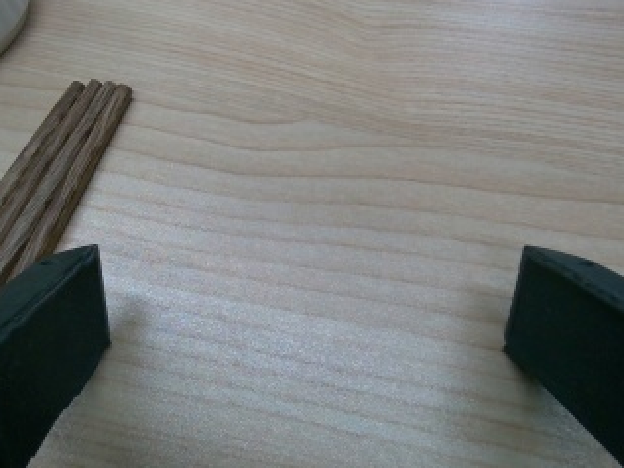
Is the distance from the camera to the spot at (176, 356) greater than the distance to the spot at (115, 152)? No.
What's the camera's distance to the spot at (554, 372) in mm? 78
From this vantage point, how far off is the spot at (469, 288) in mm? 108
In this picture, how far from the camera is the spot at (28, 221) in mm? 99
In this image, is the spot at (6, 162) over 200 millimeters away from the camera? No.
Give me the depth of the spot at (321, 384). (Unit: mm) 94
